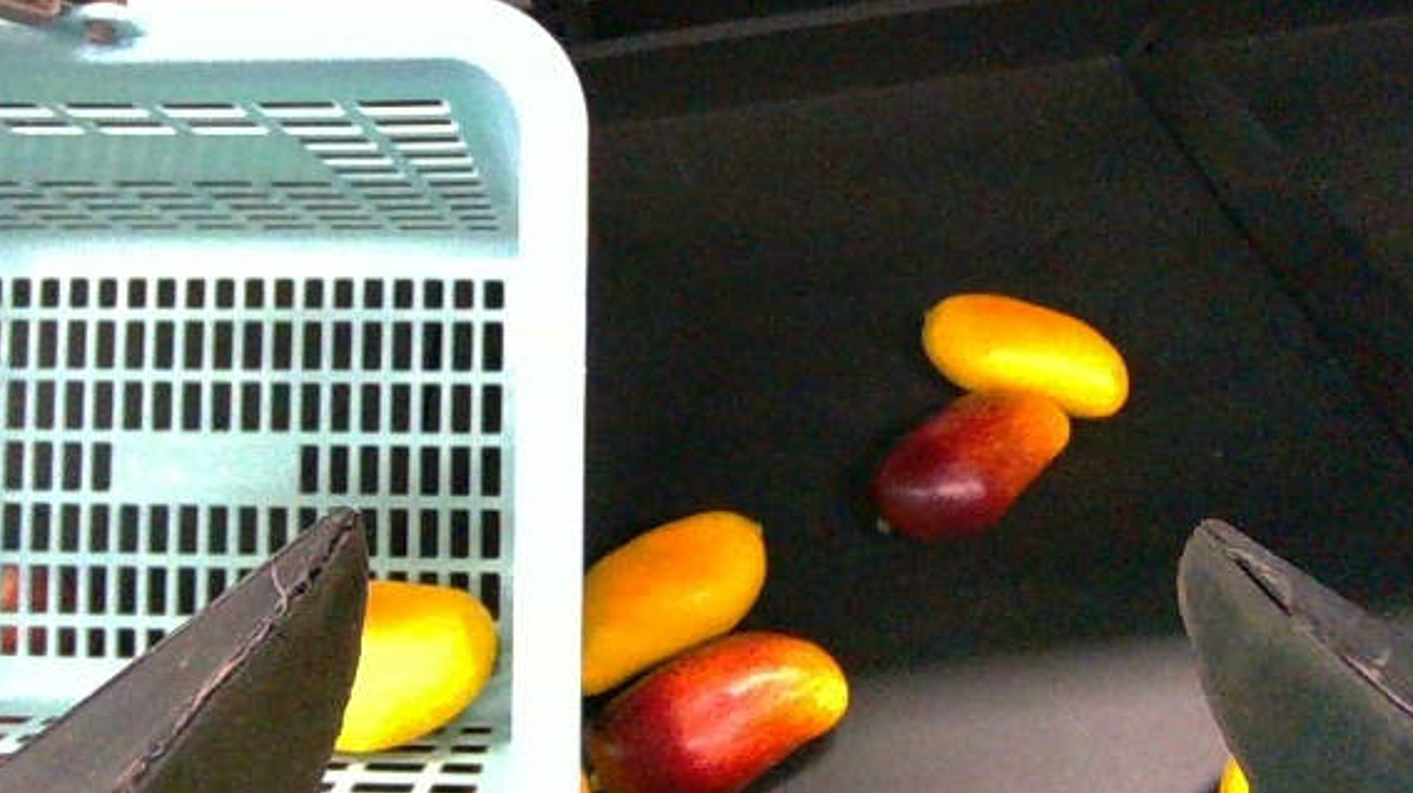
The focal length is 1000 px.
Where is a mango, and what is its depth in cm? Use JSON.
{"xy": [993, 342], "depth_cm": 57.7}
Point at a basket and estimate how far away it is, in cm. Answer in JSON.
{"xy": [237, 255], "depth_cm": 46.8}
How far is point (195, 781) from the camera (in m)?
0.071
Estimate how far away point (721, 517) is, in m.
0.520
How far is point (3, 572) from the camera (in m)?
0.465
